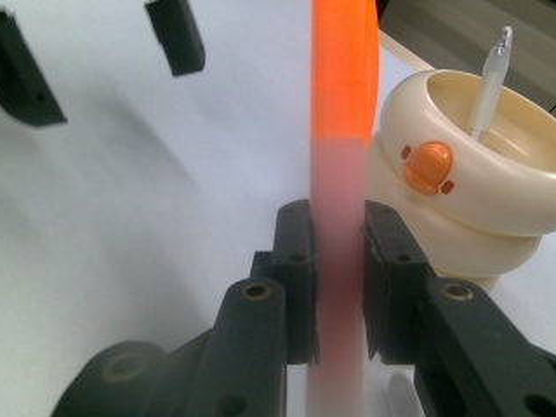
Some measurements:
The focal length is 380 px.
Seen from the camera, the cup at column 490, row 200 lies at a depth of 0.141 m.
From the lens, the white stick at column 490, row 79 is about 0.180 m away.
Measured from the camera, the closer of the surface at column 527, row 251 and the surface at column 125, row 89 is the surface at column 527, row 251.
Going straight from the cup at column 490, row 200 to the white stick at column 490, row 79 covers 0.076 m.
